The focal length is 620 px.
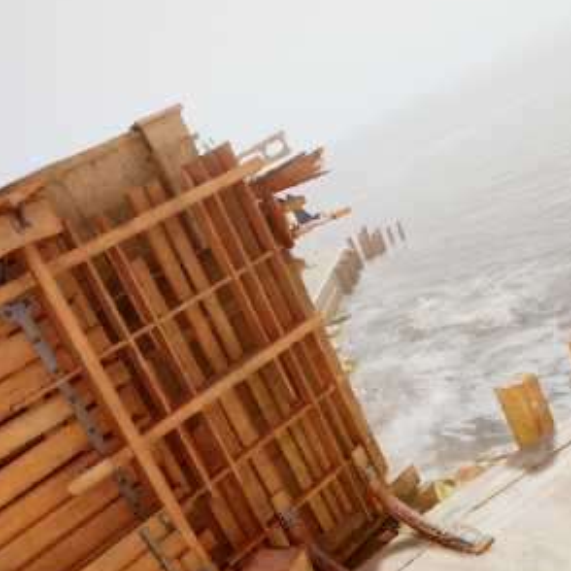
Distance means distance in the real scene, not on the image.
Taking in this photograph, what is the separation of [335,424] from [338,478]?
0.66 m

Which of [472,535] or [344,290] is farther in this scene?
[344,290]

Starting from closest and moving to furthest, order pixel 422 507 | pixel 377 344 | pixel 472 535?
pixel 472 535, pixel 422 507, pixel 377 344

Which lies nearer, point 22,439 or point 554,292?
point 22,439

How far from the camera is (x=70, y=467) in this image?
18.1ft

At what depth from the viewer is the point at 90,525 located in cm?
555

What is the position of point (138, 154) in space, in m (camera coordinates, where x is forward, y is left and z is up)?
(6.76, 1.61, 1.38)

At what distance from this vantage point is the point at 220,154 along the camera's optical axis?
7072 millimetres

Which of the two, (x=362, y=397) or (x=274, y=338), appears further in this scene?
(x=362, y=397)

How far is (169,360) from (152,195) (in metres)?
1.74

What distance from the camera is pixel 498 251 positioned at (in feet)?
99.6

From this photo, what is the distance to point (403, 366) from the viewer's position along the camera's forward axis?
65.5ft

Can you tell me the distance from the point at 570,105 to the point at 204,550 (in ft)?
229

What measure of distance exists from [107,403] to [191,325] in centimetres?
141

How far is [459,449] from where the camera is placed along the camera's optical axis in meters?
14.1

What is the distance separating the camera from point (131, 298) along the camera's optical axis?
624cm

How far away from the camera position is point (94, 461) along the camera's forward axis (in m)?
5.62

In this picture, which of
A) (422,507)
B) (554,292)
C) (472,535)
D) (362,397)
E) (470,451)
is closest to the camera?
(472,535)

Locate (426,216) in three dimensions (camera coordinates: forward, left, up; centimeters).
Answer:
(4681, -933, 445)

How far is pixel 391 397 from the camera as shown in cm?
1814

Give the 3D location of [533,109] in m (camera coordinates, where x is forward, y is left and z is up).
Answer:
(80.24, -27.08, 19.18)

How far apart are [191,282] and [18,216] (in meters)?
2.17

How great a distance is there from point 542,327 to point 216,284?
15.2 meters
